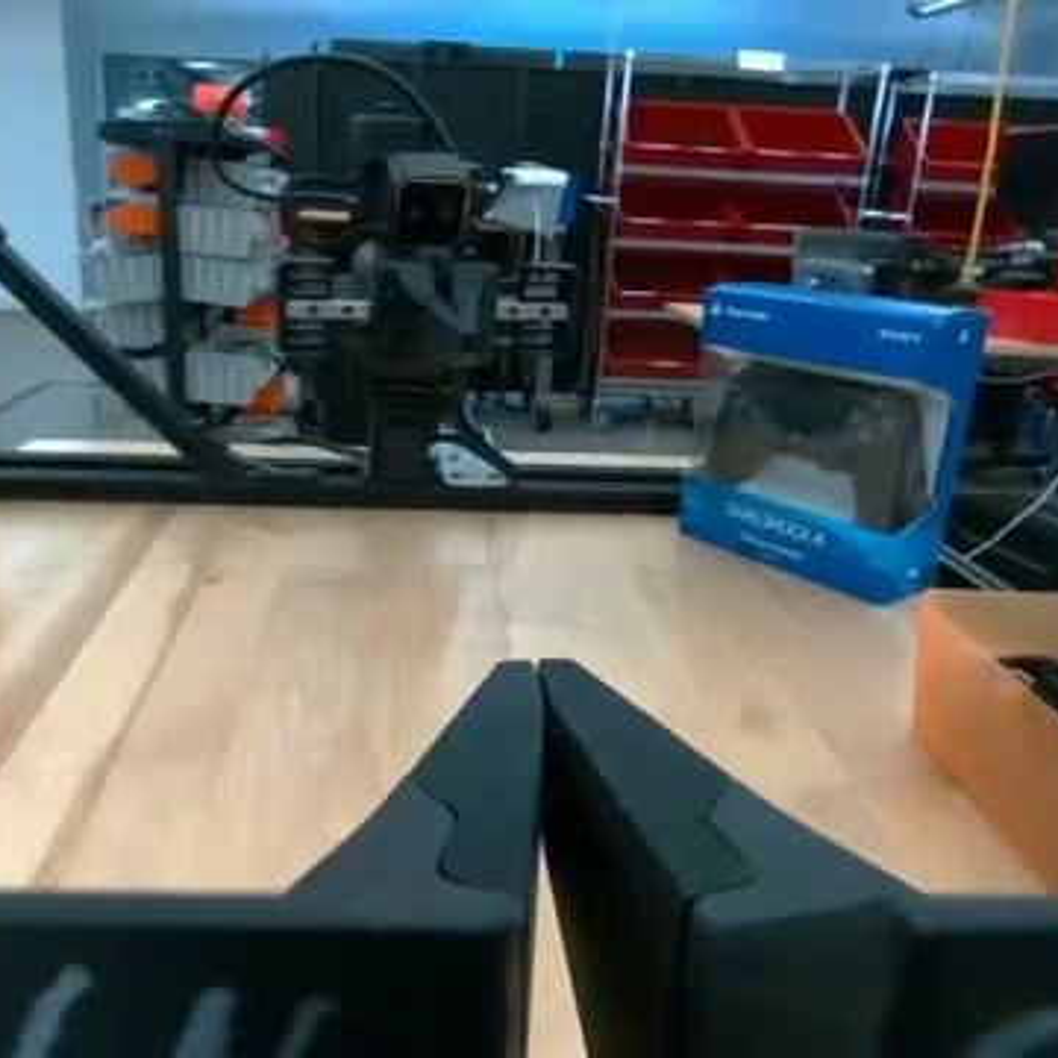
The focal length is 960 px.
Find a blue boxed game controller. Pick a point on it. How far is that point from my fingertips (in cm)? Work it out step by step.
Where the fingertips would meet: at (532, 695), depth ≈ 10.9 cm
Blue boxed game controller: at (836, 368), depth ≈ 59.6 cm
Forward = object depth - fingertip depth = 59.6 - 10.9 = 48.7 cm
Right of the fingertips ≈ 23.8 cm
Down from the fingertips ≈ -12.2 cm
Distance = sqrt(forward^2 + right^2 + down^2) = sqrt(48.7^2 + 23.8^2 + (-12.2)^2) = 55.6 cm
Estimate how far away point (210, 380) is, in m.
2.753
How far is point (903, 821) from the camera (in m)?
0.391
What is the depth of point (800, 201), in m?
4.300
